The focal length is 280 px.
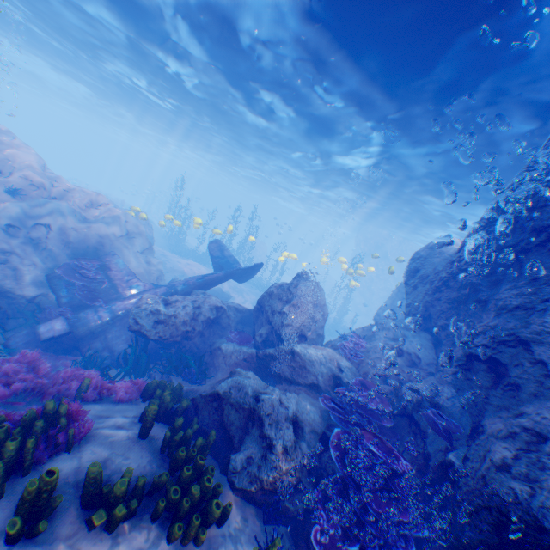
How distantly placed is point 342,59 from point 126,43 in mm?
13514

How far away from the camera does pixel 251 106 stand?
17.1 m

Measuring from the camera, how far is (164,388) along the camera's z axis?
6664mm

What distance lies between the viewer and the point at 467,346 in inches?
248

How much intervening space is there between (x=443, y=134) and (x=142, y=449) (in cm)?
1500

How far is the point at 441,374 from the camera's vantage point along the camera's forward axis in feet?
23.0

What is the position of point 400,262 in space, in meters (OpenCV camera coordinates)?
(8.50, -0.85, 18.70)

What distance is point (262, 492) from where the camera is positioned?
5.01m

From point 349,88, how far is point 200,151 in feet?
105

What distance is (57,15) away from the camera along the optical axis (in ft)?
52.5

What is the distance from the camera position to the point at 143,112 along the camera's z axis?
2995cm

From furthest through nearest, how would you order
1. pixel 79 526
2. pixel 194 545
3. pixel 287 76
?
pixel 287 76, pixel 194 545, pixel 79 526

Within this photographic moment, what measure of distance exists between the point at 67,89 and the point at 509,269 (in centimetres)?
4889

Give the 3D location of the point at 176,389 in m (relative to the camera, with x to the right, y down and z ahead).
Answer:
(-2.48, 2.89, 6.93)

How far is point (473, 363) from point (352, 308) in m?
36.2

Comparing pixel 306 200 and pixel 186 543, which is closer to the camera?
pixel 186 543

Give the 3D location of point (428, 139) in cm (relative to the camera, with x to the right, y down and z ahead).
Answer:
(709, -626, 1271)

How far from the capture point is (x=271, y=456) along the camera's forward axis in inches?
197

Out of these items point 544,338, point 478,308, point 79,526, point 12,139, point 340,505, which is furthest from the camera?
point 12,139

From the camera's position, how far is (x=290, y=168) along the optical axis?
27.5m

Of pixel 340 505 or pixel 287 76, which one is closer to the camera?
pixel 340 505

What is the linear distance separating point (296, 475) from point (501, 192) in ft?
27.5

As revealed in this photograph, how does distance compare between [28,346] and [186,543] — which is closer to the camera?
[186,543]
